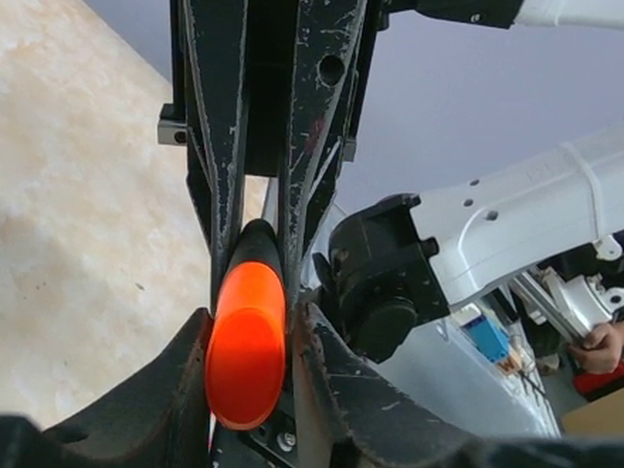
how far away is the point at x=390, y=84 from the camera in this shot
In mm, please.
The depth is 695 mm.
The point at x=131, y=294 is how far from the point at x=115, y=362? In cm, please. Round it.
My estimate is 6 cm.
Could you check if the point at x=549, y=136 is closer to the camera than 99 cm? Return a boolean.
True
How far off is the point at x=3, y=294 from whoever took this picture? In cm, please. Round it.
Estimated at 32 cm.
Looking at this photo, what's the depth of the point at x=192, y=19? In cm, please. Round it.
18 cm or so.
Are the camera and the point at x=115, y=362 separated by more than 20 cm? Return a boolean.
True
